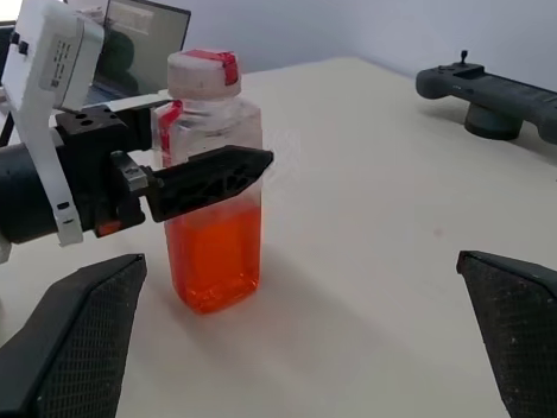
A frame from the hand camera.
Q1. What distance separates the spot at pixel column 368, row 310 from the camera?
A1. ~12.2 in

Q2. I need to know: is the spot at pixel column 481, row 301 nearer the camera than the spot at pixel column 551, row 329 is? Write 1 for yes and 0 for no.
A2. 0

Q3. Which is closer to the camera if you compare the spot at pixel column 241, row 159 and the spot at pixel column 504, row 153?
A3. the spot at pixel column 241, row 159

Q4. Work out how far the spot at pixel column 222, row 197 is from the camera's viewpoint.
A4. ~9.8 in

